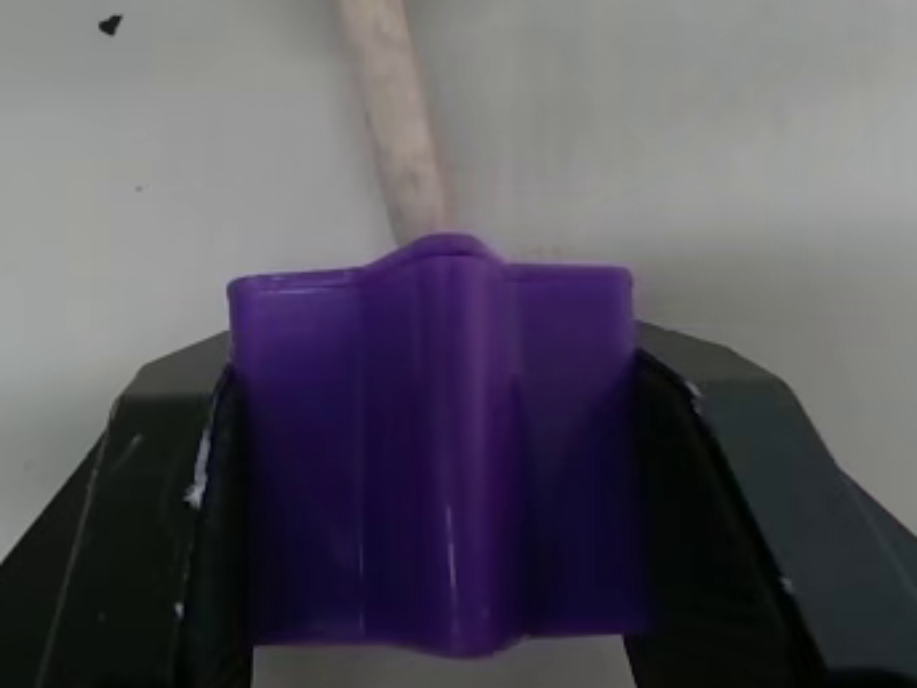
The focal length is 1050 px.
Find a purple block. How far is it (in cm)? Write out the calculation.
Position in the image: (438, 393)
Opposite edges: (428, 239), (447, 654)
Size in pixels = √((447 - 428)² + (654 - 239)²) = 415 px
Actual size ≈ 3.0 cm
Distance from the camera = focal length × actual size / size in pixels = 1050 × 3.0 / 415 = 7.6 cm
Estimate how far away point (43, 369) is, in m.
0.103
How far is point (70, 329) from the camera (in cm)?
10.3
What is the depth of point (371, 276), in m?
0.082
